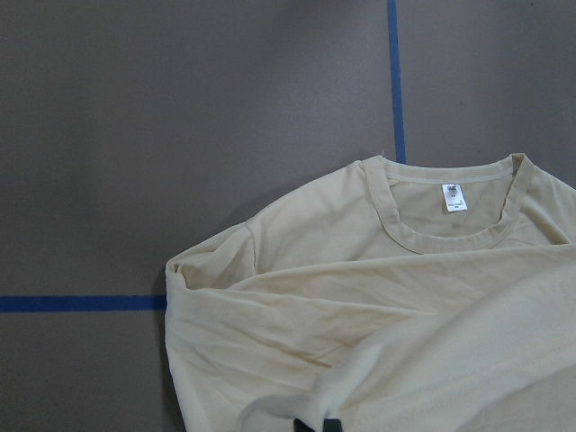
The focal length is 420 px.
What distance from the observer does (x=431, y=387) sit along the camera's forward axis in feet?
0.823

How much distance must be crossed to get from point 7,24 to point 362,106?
10.89 inches

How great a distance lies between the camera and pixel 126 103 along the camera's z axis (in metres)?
0.307

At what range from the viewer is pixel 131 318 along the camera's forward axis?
0.932ft

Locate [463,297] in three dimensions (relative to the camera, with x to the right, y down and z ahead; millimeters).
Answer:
(154, 70, 369)

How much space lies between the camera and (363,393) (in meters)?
0.231

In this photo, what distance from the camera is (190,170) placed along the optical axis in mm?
314

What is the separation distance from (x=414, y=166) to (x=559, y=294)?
0.153 m

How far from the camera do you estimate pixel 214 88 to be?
0.331 m

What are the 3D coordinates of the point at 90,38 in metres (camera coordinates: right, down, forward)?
(-0.145, -0.132, 0.307)

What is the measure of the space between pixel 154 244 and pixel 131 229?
1.8 centimetres

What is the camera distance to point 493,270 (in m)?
0.383

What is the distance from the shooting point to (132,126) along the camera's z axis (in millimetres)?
306

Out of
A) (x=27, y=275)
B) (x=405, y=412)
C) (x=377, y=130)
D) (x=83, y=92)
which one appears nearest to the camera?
(x=405, y=412)

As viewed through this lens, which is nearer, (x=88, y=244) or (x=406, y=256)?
(x=88, y=244)

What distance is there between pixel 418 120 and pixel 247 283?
222 millimetres

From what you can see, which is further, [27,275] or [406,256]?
[406,256]

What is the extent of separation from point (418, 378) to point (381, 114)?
0.751ft

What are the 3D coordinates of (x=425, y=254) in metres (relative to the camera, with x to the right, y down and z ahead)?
(0.119, 0.031, 0.363)

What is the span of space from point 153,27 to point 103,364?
249mm

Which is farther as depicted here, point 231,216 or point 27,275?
point 231,216

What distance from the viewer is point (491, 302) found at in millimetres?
293

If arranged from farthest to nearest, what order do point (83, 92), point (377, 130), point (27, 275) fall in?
point (377, 130) → point (83, 92) → point (27, 275)
